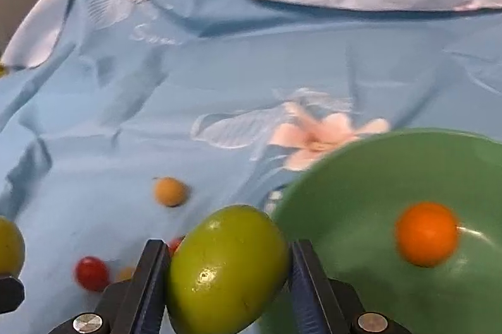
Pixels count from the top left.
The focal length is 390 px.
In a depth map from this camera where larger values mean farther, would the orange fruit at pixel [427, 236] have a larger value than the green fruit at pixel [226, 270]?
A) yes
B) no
A
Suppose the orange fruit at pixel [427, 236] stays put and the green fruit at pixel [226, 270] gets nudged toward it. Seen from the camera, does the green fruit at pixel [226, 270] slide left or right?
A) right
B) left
A
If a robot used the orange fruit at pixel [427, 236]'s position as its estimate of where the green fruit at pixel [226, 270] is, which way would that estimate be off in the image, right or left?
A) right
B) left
A
